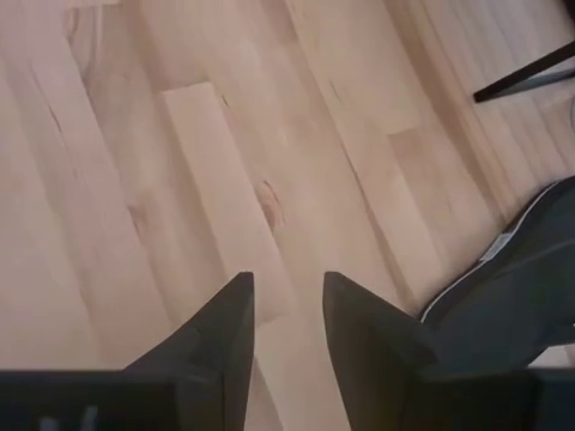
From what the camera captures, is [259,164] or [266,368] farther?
[259,164]

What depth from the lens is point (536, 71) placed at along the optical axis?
40.2cm

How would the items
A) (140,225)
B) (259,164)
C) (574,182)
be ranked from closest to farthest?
(140,225), (259,164), (574,182)

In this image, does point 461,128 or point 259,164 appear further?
point 461,128

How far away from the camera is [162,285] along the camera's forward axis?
10.23 inches

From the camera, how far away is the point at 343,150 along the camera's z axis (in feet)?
1.113

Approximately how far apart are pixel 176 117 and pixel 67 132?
77mm

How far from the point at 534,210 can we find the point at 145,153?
1.173 ft

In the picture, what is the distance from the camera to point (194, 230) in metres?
0.277

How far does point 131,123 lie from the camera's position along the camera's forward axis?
27.6cm

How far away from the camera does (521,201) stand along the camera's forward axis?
406mm

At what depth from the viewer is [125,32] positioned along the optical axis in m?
0.289

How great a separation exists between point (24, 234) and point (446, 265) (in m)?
0.330

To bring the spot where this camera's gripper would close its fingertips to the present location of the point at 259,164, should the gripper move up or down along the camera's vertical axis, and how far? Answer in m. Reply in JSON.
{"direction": "up", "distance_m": 0.059}

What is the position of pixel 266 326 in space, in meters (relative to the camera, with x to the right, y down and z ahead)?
(-0.016, 0.080, 0.281)

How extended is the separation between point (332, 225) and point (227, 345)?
0.259 meters

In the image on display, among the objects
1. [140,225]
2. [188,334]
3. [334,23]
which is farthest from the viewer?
[334,23]

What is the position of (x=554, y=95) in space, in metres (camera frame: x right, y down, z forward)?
(0.298, -0.135, 0.460)

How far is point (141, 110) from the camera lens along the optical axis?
0.921 ft

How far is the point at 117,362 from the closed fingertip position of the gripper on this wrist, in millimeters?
186

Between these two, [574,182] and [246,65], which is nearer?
[246,65]

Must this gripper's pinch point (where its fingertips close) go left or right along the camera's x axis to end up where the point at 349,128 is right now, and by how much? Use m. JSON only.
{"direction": "right", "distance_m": 0.051}

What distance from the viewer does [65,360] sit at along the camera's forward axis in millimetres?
229

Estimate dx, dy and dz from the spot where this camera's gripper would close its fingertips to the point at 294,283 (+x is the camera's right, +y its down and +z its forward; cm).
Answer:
(0.2, 3.2, 18.7)

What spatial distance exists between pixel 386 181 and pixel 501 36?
248mm

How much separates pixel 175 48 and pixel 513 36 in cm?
38.2

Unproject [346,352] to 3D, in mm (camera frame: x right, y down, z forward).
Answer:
(14, 32, 91)
